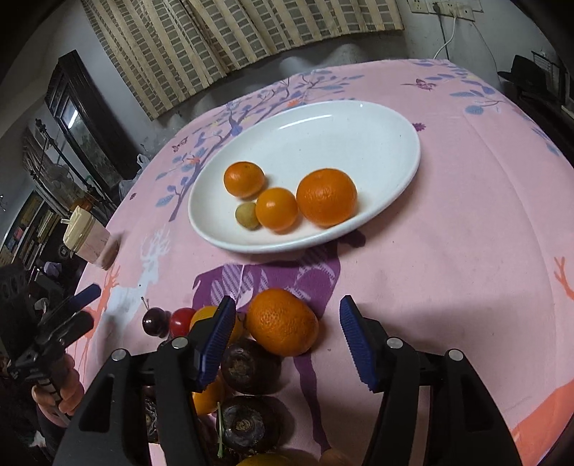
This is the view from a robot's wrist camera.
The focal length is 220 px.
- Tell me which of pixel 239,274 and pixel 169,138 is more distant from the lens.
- Pixel 169,138 is the more distant one.
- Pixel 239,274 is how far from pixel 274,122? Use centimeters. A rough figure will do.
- Close to 24cm.
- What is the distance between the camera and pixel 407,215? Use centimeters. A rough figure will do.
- Approximately 15cm.
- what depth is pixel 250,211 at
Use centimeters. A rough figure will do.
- That's 19cm.
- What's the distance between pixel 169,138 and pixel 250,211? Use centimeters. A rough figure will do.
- Somewhere around 128cm.
